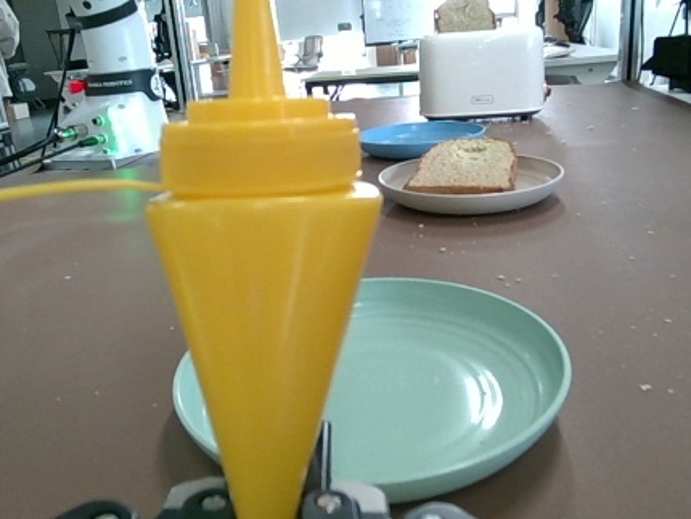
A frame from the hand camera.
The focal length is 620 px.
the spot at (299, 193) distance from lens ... 4.2 in
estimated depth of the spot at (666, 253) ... 19.3 in
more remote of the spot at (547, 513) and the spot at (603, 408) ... the spot at (603, 408)
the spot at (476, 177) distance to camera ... 26.0 in
